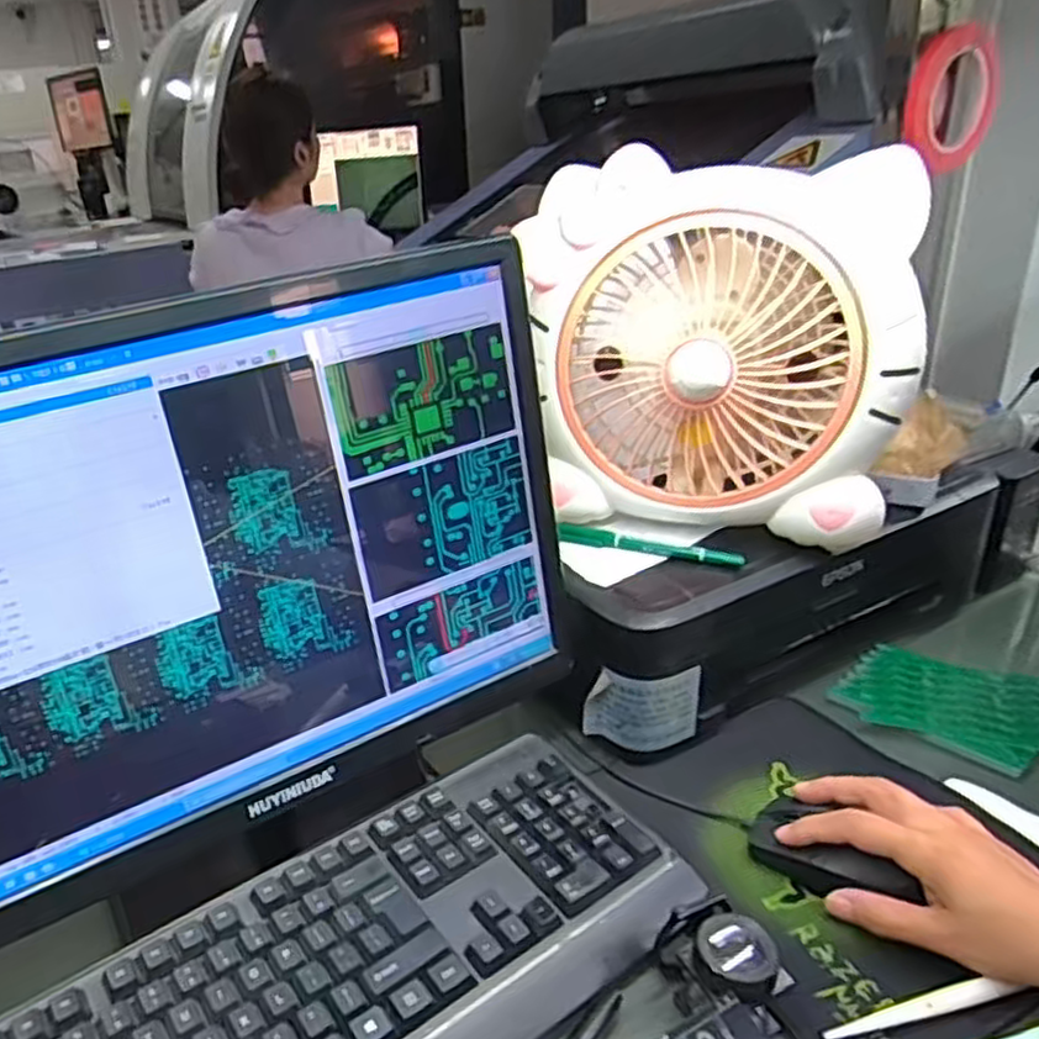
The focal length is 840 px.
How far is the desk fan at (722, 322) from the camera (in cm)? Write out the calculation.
Endpoints: (533, 346), (926, 346)
Real size ≈ 27.8 cm
Apparent size = 926 - 533 = 393 px
Distance = focal length · real size / apparent size = 840 · 27.8 / 393 = 59.4 cm
